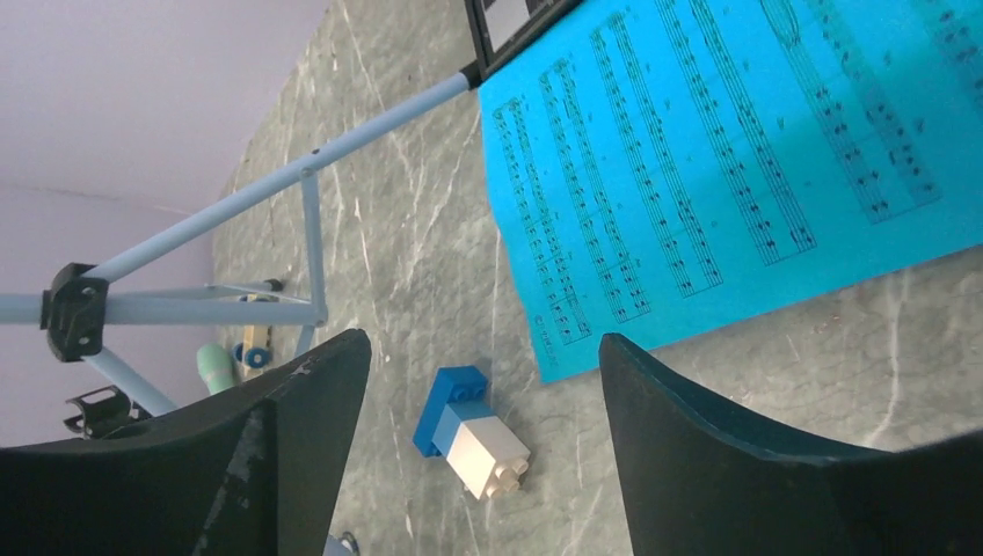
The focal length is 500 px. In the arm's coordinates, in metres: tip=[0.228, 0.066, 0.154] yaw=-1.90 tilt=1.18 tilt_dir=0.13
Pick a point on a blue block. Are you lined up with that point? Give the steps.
Blue block: at (461, 411)
Where the gripper would land if lowered vertically: (706, 336)
Offset right in the image: about -0.157 m
Offset up in the image: about -0.051 m
Image right, in the arm's axes = (cos(yaw), sin(yaw)) = (cos(-1.90), sin(-1.90)) = (-0.323, -0.946)
Image up, in the arm's axes = (-sin(yaw), cos(yaw)) = (0.946, -0.323)
Move = offset right * image right + offset up * image up = -0.157 * (-0.323, -0.946) + (-0.051) * (0.946, -0.323) = (0.002, 0.165) m
Goal = tip + move = (0.228, 0.066) + (0.002, 0.165) = (0.230, 0.231) m
Distance to move = sqrt(0.002^2 + 0.165^2) = 0.165 m
Lined up (within 0.02 m)? 0.165 >= 0.02, so no
